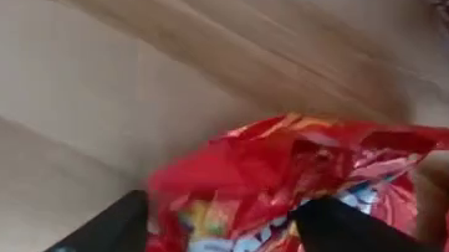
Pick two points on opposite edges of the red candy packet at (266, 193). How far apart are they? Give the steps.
Real span ≈ 6.6 cm
Edges: (151, 195), (413, 191)
Apparent span = √((413 − 151)² + (195 − 191)²) = 262 px
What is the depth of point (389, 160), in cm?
9.1
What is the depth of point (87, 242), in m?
0.074
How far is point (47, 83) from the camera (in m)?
0.089
